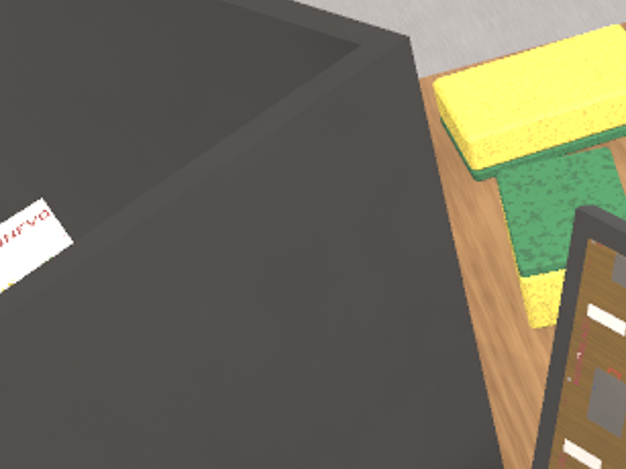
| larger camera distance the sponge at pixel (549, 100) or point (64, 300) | The sponge at pixel (549, 100) |
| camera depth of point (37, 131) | 112.6cm |
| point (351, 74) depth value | 87.5cm |
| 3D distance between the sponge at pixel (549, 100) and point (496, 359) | 18.1cm |
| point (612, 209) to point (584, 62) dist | 15.5cm |
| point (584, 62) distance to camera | 122.8cm |
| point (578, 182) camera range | 111.9cm |
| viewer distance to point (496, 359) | 107.9cm |
